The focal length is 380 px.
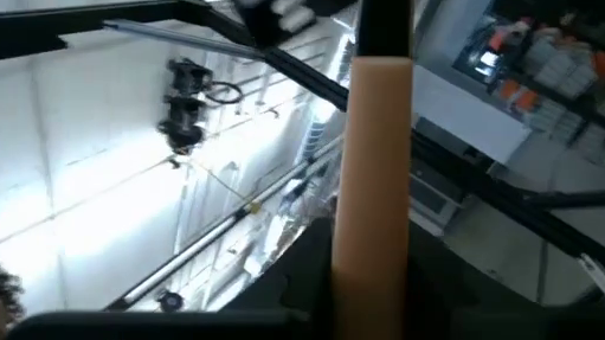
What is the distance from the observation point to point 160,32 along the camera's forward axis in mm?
656

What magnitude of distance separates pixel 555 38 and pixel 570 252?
7.249ft

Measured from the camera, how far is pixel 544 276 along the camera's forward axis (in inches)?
123.97

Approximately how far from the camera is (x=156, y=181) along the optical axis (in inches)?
114.66

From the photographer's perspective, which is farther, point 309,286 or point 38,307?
point 38,307

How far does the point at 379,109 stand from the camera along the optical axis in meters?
0.076

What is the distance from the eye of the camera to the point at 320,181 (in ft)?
14.931

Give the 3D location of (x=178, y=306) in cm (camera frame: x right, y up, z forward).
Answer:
(-111.2, -122.0, 344.8)

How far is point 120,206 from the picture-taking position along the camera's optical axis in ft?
8.915

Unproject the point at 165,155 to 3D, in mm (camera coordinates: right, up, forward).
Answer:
(-1023, 106, 2871)

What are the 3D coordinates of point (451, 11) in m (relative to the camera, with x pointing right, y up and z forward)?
(1.768, 1.879, 4.430)

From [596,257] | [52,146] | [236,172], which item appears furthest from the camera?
[236,172]

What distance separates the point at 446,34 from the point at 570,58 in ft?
8.539

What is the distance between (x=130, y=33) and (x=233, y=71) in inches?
97.34

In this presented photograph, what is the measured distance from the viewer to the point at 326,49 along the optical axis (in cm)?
404.3

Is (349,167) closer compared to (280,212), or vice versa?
(349,167)

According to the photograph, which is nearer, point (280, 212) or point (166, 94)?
point (166, 94)

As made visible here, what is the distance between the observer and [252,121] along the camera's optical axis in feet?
11.787

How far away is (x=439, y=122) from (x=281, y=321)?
5.281 metres

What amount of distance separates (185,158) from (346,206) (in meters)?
3.140

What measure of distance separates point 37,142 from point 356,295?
7.652 ft

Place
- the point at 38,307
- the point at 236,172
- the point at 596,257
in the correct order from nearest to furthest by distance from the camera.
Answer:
the point at 596,257 < the point at 38,307 < the point at 236,172

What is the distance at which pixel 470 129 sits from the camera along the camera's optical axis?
15.705 ft
